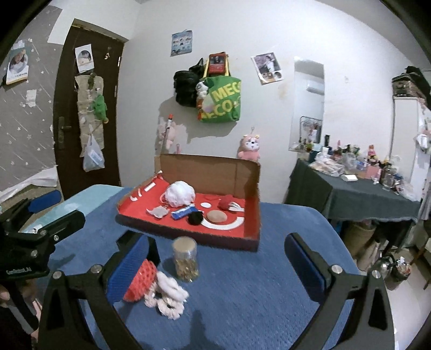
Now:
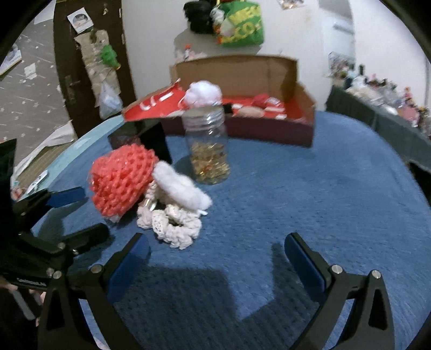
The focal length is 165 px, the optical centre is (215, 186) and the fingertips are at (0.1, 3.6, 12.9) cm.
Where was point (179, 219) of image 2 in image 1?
[172, 305]
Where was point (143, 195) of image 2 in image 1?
[147, 288]
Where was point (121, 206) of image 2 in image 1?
[138, 297]
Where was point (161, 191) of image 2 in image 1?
[161, 290]
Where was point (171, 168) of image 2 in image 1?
[165, 276]
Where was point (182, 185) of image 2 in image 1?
[174, 289]
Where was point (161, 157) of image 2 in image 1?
[154, 260]
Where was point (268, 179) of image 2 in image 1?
[224, 279]
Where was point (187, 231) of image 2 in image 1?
[176, 311]
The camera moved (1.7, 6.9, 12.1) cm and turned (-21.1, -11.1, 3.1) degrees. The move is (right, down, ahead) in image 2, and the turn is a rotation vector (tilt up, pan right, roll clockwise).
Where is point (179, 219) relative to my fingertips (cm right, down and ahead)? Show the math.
Match in image 1: (172, 305)
Lens distortion: too large to triangulate
Depth by eye ≈ 12.5 cm
Right of the camera ≈ -2.9 cm
Down from the camera ≈ 2.5 cm
Offset = (right, down, depth) - fingertips = (-2.9, 2.5, 12.5) - (0.1, 3.6, 12.9) = (-3.0, -1.1, -0.4) cm
If I closed now, would that point be between the fingertips? maybe
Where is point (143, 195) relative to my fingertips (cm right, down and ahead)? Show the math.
Match in image 1: (147, 288)
Lens distortion: too large to triangulate
Depth by eye ≈ 15.1 cm
Right of the camera ≈ -7.1 cm
Down from the camera ≈ 0.8 cm
Offset = (right, down, depth) - fingertips = (-7.1, 0.8, 15.1) - (0.1, 3.6, 12.9) = (-7.2, -2.8, 2.2) cm
If I closed now, would that point be between the fingertips? no
